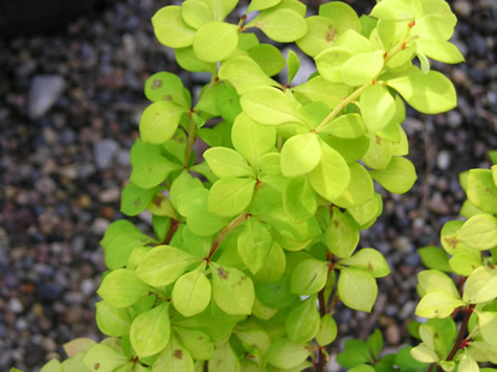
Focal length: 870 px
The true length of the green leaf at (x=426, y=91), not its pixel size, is 2.2 centimeters.
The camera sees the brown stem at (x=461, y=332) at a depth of 33.5 centimeters.
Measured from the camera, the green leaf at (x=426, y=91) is 27.2 centimeters away.
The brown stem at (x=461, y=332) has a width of 0.2 centimeters.
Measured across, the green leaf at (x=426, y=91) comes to 1.3 centimeters.
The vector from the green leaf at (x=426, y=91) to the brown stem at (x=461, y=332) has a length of 11.0 centimeters.
